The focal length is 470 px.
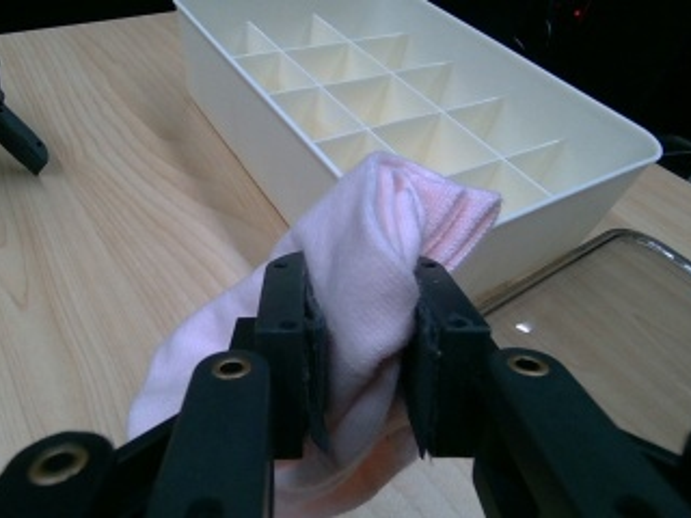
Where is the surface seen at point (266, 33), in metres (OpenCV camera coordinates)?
(-0.067, -0.191, 0.391)

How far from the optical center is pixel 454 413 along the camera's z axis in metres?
0.075

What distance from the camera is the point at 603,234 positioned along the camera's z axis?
335 millimetres

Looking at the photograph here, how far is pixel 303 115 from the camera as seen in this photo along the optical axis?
329 millimetres

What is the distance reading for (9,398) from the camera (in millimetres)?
194

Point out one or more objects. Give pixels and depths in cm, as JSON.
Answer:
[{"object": "pink cloth", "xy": [372, 260], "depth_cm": 8.5}]

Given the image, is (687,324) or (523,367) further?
(687,324)

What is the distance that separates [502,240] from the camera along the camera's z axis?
227mm

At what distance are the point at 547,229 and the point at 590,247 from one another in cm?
9.2

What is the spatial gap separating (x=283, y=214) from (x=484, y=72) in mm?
193

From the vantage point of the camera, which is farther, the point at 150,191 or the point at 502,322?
the point at 150,191

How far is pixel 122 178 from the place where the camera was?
301mm

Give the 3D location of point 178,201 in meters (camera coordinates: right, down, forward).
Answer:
(-0.108, -0.037, 0.294)

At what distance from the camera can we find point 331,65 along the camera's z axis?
38.2cm

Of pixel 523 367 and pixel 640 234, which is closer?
pixel 523 367

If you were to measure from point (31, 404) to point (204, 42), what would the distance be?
0.758ft

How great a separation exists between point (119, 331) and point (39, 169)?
0.452 ft

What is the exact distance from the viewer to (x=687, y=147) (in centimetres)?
169.2
